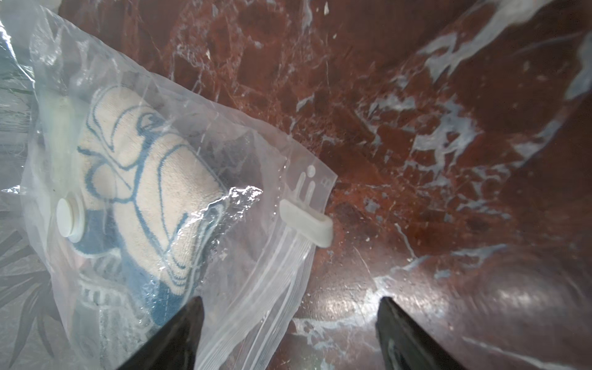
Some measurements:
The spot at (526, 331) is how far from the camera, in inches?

3.8 inches

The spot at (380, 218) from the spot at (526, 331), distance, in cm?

7.7 centimetres

